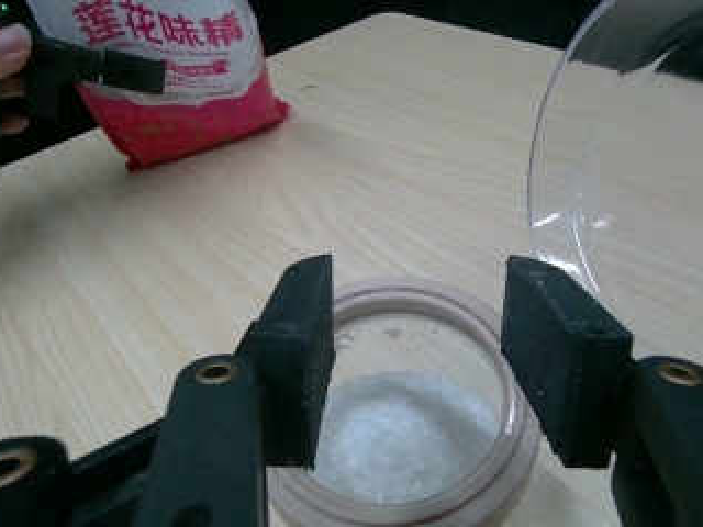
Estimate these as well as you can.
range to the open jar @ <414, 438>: 0.12 m
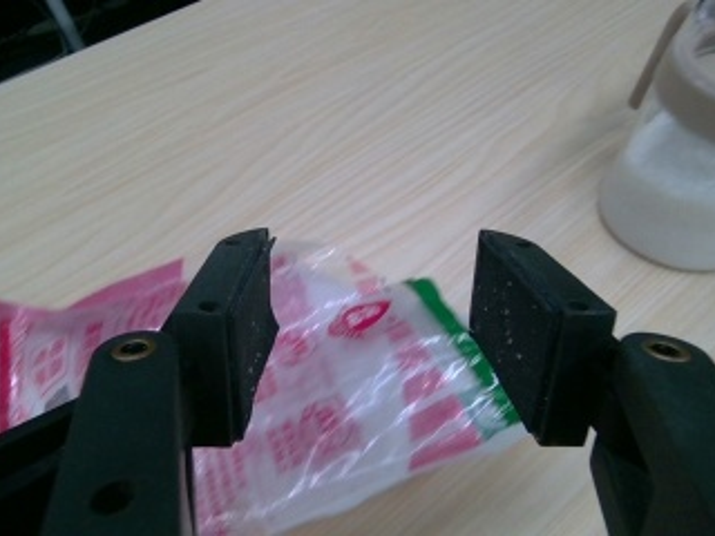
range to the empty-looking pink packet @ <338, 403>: 0.18 m
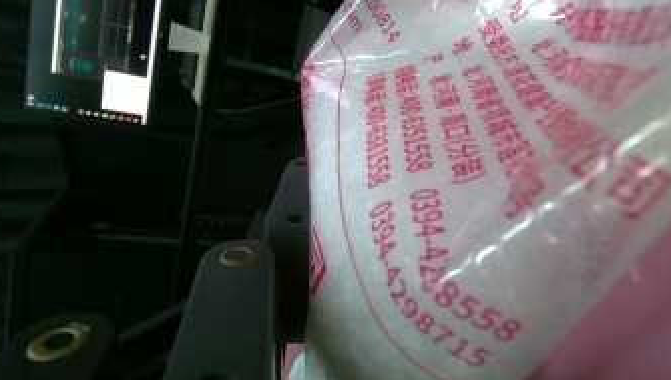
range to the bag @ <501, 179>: 0.07 m
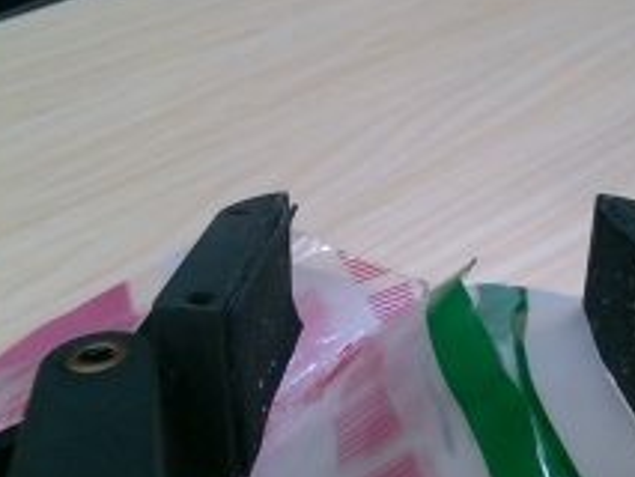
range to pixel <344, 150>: 0.31 m
